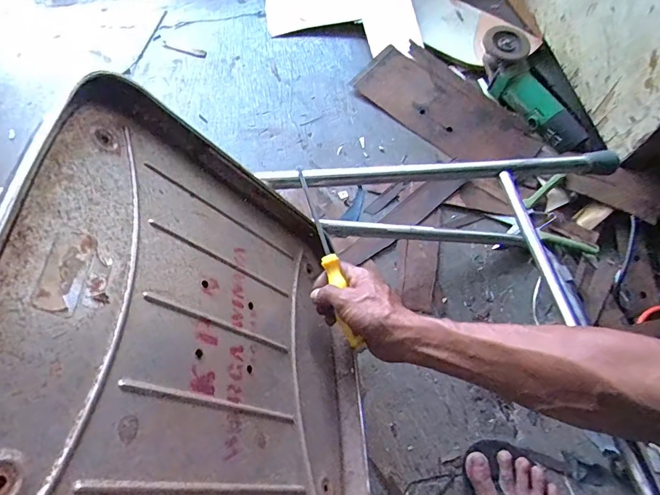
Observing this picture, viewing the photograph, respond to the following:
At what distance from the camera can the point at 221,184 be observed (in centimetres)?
47.2

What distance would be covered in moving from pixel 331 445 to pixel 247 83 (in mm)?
685

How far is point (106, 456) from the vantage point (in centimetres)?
25.7

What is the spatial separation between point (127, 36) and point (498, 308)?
2.939ft

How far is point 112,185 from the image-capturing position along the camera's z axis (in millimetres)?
341

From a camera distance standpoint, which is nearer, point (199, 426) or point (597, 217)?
point (199, 426)

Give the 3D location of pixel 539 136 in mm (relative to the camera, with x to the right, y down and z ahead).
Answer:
(383, -202, 762)

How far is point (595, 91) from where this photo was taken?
27.44 inches

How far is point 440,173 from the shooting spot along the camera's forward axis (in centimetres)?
54.2

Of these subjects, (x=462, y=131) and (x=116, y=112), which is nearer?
(x=116, y=112)

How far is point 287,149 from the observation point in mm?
778

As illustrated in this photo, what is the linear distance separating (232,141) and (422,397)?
55.3 cm

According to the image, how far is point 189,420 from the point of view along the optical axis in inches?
12.39

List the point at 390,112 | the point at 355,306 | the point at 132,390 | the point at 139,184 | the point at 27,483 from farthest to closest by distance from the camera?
the point at 390,112 > the point at 355,306 > the point at 139,184 > the point at 132,390 > the point at 27,483

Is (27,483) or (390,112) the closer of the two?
(27,483)

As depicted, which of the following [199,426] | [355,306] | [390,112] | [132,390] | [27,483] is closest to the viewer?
[27,483]

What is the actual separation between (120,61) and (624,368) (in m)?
0.960

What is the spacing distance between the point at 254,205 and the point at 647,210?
63.5 cm

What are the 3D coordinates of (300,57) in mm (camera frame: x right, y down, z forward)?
(-60, -388, 854)

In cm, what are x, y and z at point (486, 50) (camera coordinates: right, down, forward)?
(29.1, -36.6, 77.5)

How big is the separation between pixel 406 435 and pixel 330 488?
0.685ft

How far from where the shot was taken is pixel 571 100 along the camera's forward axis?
0.773 m

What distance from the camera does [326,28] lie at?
2.901 ft
